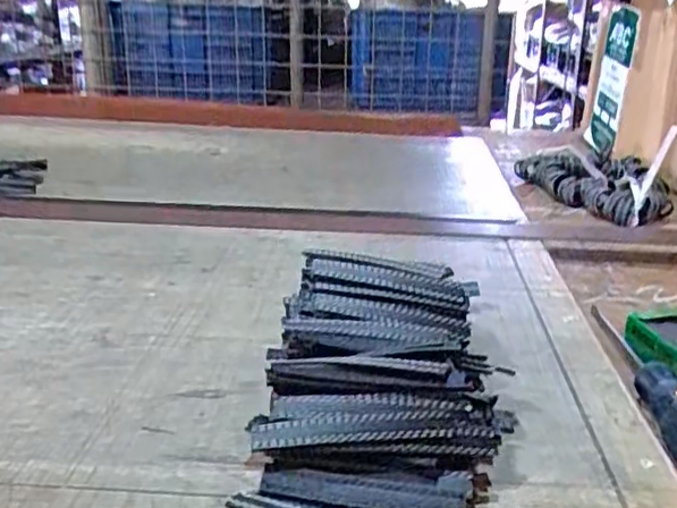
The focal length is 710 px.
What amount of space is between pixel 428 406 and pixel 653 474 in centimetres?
12.0

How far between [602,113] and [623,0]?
0.173m

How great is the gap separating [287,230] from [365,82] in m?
0.944

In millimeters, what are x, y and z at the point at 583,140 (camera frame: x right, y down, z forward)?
(434, -202, 1250)

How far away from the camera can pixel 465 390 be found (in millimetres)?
346

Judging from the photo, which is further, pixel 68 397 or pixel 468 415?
pixel 68 397

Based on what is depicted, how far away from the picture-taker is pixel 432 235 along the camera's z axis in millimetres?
682

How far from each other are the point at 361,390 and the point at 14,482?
169mm

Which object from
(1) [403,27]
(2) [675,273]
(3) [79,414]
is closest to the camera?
(3) [79,414]

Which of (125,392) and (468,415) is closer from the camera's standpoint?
(468,415)

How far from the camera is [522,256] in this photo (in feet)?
2.074

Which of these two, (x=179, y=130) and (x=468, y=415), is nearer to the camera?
(x=468, y=415)

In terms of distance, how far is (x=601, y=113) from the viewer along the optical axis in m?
1.141

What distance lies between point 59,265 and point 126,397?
0.234 metres

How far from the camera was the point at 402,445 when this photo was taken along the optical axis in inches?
12.87

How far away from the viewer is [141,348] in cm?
47.0

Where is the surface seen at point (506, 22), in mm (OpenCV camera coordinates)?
(500, -691, 2108)

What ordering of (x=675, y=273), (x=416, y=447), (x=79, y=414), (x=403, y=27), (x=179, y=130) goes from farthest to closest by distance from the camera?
(x=403, y=27)
(x=179, y=130)
(x=675, y=273)
(x=79, y=414)
(x=416, y=447)

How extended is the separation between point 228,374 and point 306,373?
0.098 metres

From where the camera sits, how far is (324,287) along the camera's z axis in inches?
16.93

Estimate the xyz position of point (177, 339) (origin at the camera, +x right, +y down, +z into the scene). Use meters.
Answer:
(-0.108, 0.057, 0.481)

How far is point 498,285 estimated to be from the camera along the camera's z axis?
1.853 ft

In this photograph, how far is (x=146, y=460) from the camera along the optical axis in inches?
14.00
